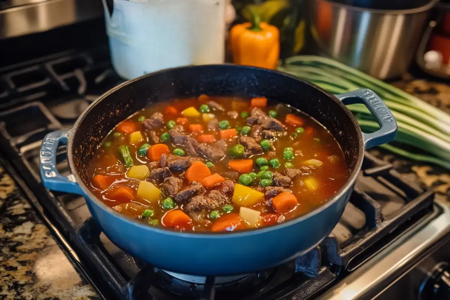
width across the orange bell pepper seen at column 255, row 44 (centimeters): 7.5
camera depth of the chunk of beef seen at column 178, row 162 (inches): 25.3
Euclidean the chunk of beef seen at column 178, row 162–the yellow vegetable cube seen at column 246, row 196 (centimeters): 8.4
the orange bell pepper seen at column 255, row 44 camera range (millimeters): 842
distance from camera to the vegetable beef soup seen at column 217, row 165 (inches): 25.9
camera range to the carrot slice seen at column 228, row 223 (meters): 0.576
